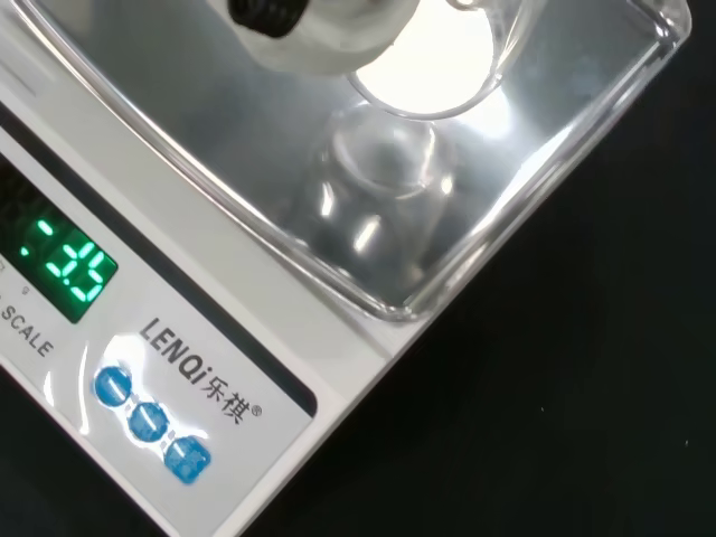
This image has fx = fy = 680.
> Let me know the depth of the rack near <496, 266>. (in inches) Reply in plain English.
This photo doesn't show any rack.
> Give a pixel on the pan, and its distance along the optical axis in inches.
<200, 122>, 8.0 inches
